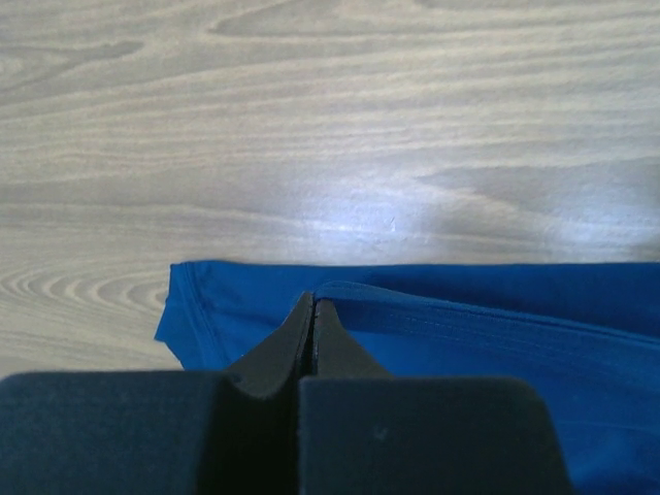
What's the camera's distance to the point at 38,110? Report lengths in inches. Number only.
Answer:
11.3
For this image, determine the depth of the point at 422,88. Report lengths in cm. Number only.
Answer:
21.0
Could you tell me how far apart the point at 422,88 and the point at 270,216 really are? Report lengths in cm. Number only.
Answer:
10.9
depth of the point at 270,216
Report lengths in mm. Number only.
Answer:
239
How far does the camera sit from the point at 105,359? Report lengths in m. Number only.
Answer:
0.282
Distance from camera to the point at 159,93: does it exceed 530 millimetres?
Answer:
no
